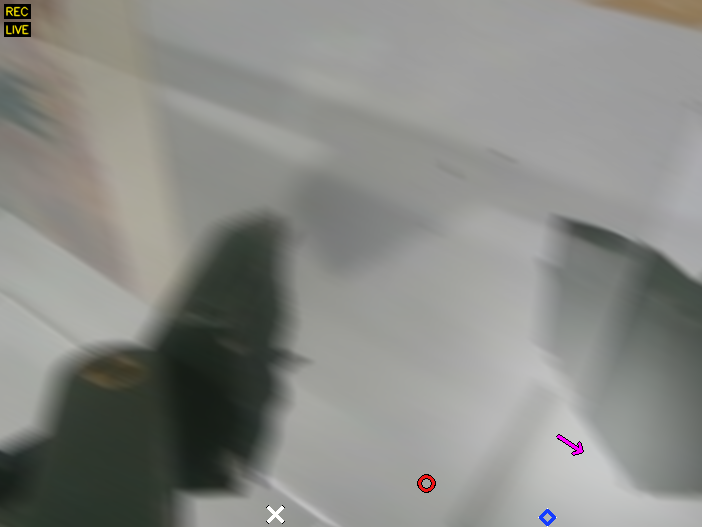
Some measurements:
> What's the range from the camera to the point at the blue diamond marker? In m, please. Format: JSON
{"answer_m": 0.169}
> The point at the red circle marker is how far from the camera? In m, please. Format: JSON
{"answer_m": 0.178}
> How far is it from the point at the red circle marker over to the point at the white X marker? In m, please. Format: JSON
{"answer_m": 0.043}
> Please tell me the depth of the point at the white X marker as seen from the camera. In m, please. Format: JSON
{"answer_m": 0.178}
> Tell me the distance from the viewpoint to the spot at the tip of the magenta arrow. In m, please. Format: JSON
{"answer_m": 0.179}
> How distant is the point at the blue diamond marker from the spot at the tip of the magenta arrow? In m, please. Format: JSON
{"answer_m": 0.022}
